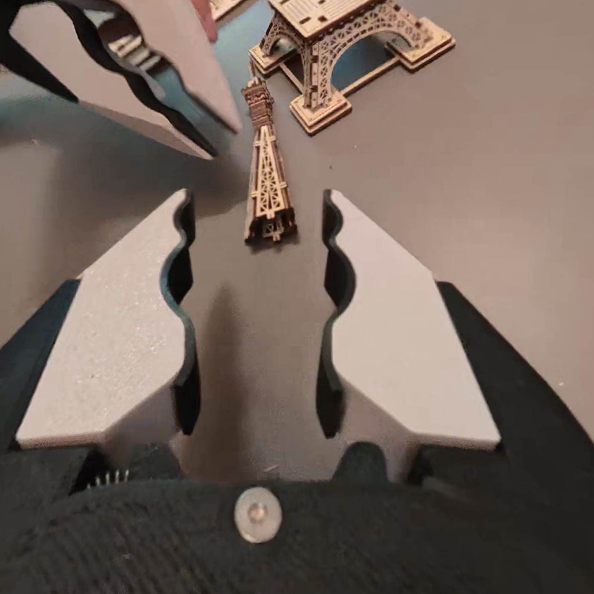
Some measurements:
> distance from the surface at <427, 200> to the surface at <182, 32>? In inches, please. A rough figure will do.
~5 in
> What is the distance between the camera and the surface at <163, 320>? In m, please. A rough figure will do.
~0.08 m
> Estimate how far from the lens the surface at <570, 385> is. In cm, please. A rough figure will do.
~14 cm
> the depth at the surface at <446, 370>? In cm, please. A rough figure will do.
~8 cm
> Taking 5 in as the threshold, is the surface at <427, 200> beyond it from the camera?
yes
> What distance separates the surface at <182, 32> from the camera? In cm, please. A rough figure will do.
~15 cm
